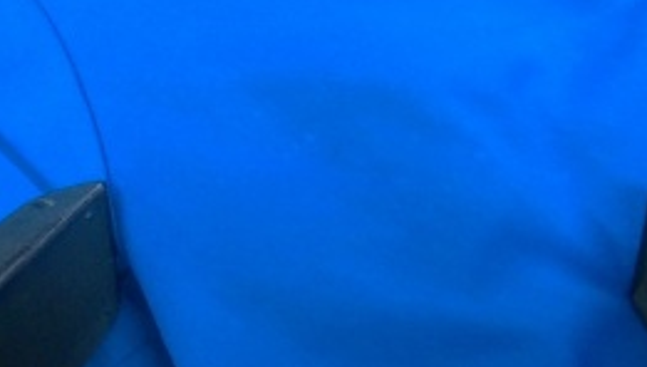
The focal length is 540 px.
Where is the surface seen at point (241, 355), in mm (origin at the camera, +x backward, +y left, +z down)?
(-83, 12, 26)

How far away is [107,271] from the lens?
0.273ft

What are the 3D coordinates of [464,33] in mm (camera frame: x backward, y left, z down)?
(-101, -27, -29)

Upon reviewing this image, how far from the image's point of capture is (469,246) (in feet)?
0.292

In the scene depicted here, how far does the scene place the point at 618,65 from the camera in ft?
0.321

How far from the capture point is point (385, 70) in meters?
0.098

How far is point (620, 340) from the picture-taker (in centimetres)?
8.6

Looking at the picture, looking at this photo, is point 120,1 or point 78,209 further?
point 120,1

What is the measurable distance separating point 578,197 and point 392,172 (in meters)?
0.032

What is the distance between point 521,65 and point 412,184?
3.2cm

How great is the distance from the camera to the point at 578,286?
0.088 meters

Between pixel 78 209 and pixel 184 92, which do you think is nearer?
pixel 78 209

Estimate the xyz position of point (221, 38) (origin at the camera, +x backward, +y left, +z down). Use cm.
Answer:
(-10.2, 1.9, -2.8)

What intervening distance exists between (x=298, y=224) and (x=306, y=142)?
15 mm

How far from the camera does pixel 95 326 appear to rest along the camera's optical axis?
0.078 metres

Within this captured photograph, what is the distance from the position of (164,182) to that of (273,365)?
0.116ft

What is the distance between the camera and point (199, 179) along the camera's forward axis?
0.303ft

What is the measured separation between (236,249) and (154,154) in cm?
2.3

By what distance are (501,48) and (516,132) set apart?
0.017 metres

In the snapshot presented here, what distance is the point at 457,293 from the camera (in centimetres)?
8.6
